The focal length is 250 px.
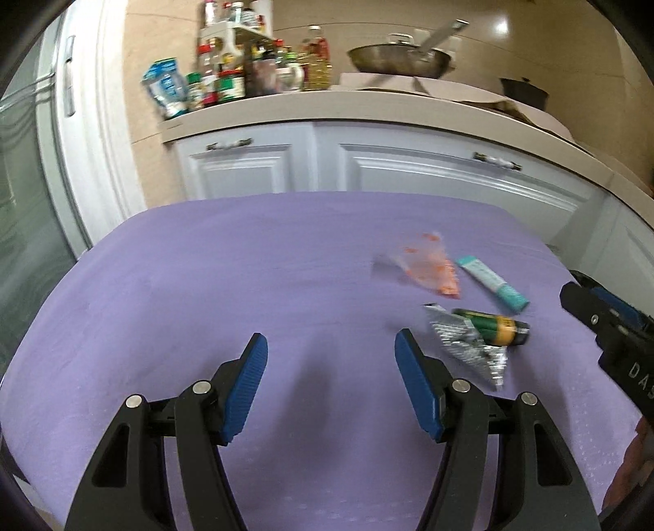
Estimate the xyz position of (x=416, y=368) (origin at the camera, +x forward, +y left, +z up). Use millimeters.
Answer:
(89, -33, -36)

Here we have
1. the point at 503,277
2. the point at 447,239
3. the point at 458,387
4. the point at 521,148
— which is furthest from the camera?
the point at 521,148

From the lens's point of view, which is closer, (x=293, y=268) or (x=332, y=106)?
(x=293, y=268)

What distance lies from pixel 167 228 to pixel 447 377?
1.311 feet

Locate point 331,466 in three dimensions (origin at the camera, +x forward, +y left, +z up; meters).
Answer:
(0.107, 0.000, -0.104)

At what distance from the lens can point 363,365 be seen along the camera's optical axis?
15.8 cm

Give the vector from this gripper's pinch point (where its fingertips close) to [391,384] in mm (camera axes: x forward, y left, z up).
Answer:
(16, -39, -36)

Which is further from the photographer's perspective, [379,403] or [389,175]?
[389,175]

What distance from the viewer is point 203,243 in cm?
28.4

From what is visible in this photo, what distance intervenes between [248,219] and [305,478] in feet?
1.024

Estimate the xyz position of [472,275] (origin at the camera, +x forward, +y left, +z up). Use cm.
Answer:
(22.4, -14.3, -0.1)

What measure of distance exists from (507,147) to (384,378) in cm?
52.2

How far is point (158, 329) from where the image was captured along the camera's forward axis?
0.178 m

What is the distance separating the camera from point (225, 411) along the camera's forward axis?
6.5 cm

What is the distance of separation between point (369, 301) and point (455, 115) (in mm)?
414

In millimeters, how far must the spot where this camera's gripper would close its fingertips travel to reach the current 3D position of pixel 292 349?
51

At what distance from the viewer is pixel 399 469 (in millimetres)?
103

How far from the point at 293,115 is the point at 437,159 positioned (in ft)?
1.005

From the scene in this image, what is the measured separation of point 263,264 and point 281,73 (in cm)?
56.0

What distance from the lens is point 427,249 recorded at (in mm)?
201

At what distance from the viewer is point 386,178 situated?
1.637 feet

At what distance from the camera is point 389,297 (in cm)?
20.8

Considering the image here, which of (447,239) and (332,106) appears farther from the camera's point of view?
(332,106)

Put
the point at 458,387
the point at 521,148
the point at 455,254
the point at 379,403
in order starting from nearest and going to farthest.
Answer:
the point at 458,387 < the point at 379,403 < the point at 455,254 < the point at 521,148

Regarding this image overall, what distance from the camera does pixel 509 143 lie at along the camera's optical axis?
359 millimetres

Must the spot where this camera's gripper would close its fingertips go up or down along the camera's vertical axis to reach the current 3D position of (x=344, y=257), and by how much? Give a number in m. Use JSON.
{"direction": "up", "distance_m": 0.053}

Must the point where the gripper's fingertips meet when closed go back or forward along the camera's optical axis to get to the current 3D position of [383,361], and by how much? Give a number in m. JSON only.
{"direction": "forward", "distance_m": 0.030}
